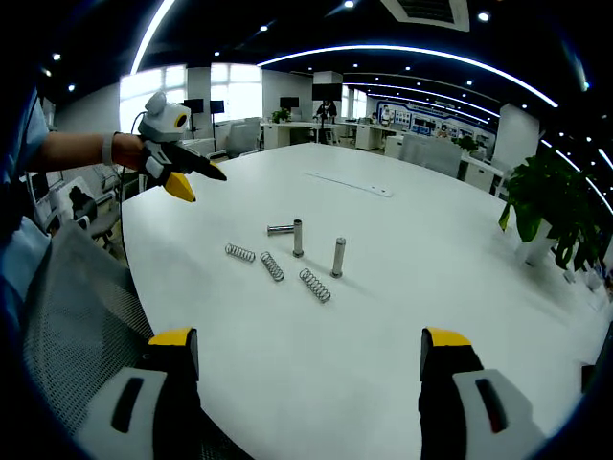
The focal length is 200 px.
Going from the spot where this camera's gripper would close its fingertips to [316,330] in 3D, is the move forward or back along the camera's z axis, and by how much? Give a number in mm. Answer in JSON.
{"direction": "forward", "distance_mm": 82}

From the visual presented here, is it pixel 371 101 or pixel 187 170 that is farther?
pixel 371 101

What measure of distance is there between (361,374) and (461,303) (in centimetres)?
18.7

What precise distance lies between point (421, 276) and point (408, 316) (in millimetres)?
86

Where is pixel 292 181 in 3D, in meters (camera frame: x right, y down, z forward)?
(-0.055, -0.168, 0.596)

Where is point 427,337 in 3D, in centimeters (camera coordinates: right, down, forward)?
(6.6, 5.7, 8.9)

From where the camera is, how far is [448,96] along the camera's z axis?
13.467 ft

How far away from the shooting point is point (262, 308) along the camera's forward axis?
0.23 m

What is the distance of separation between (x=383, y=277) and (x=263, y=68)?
20.211ft

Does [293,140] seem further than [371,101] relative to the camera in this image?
No

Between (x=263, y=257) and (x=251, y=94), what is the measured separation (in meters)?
5.59

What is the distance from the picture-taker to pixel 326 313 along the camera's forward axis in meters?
0.23

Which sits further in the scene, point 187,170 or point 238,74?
point 238,74

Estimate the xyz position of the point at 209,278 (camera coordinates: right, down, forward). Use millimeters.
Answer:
(-147, 60, 262)

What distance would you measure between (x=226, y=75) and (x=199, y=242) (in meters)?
5.34

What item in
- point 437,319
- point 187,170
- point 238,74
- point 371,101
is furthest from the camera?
point 371,101

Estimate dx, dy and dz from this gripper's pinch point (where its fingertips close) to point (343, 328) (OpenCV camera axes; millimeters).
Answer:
(33, 42, 84)

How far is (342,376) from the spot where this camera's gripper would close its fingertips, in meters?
0.09

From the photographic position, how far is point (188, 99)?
3.04 meters

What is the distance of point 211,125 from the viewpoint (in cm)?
375.5

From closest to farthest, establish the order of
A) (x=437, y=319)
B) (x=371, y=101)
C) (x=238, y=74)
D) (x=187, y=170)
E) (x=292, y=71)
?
(x=437, y=319) < (x=187, y=170) < (x=238, y=74) < (x=292, y=71) < (x=371, y=101)

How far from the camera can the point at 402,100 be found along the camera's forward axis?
562.8cm

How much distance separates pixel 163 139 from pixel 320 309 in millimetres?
337

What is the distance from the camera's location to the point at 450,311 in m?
0.22

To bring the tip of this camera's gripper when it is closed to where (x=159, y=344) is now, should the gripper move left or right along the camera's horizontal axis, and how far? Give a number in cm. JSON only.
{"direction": "left", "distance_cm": 8.2}

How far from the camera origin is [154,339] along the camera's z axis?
0.07m

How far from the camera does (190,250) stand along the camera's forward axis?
1.021ft
